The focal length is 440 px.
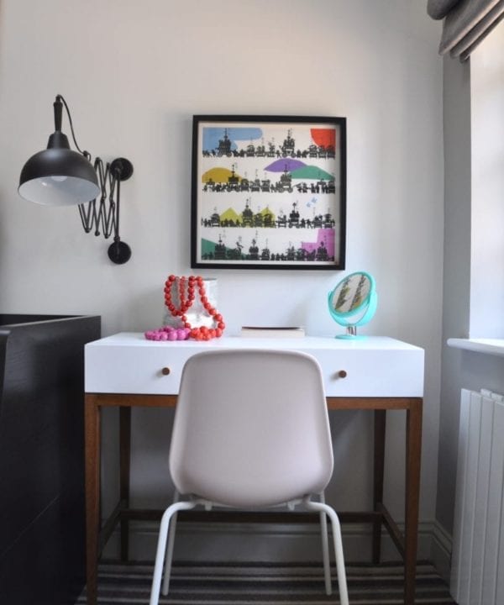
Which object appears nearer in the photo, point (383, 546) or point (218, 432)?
point (218, 432)

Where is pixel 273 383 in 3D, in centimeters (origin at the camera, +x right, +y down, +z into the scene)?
(5, 19, 101)

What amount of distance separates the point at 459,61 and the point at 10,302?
1.91 m

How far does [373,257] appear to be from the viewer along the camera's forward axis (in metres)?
1.72

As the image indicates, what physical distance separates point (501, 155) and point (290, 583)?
167 centimetres

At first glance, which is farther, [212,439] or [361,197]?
[361,197]

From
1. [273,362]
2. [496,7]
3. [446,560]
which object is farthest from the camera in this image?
[446,560]

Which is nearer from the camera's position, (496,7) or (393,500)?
(496,7)

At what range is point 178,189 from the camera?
171cm

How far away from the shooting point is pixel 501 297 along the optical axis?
1.49 m

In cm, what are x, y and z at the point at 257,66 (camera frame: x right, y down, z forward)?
(2, -92, 171)

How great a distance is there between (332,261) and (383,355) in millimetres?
541

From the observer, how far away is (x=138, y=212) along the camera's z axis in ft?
5.62

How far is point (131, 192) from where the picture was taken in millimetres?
1711

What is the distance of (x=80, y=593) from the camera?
1.48 m

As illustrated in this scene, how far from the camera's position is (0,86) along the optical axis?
1.71 metres

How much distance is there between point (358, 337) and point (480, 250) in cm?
50

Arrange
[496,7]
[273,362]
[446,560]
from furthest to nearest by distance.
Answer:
1. [446,560]
2. [496,7]
3. [273,362]

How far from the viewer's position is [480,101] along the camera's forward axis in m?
1.50

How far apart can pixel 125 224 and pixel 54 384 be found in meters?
0.70

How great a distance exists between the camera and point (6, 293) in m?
1.72

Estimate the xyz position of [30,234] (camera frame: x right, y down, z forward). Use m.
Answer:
(-0.87, -0.27, 1.72)

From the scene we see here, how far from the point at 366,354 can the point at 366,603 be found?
2.86 feet
